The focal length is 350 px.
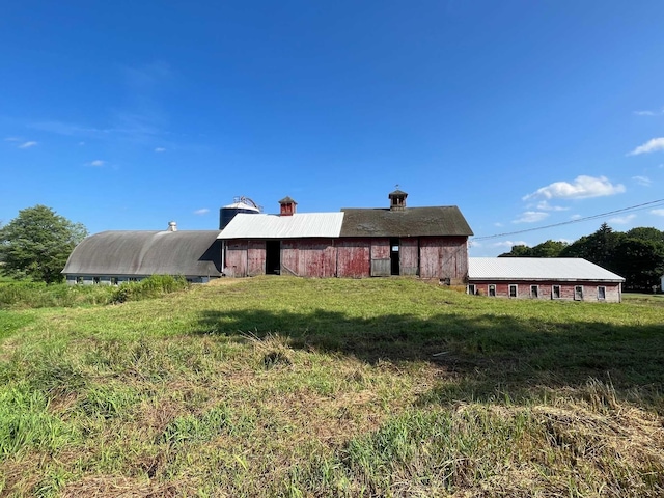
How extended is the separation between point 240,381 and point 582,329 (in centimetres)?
812

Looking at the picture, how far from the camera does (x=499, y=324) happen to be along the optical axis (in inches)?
351

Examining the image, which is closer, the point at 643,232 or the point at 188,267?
the point at 188,267

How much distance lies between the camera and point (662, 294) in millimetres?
39312

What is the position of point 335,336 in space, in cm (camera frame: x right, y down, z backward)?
(8, 184, -738)

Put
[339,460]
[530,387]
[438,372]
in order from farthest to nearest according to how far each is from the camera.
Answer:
[438,372], [530,387], [339,460]

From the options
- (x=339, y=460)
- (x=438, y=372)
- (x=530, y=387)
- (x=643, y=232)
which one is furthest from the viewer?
(x=643, y=232)

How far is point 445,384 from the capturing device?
464 centimetres

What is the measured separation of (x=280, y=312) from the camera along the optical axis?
10.8 m

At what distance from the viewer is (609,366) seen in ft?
17.5

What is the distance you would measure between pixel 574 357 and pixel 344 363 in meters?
3.78

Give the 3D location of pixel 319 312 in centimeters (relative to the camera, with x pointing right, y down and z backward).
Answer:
(-40, 196, -1080)

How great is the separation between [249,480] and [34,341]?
7.22 m

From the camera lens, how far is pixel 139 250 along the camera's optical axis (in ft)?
94.4

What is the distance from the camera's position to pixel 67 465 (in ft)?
9.73

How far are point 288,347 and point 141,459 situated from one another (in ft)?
11.5

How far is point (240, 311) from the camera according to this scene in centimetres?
1102

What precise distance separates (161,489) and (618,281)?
29.3 meters

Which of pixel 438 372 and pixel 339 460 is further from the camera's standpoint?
pixel 438 372

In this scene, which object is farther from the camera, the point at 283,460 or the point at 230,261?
the point at 230,261

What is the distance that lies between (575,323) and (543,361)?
4717 mm

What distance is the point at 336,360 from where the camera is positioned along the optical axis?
5.75 m

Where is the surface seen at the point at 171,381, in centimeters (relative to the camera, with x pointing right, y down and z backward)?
(-214, 177, -470)
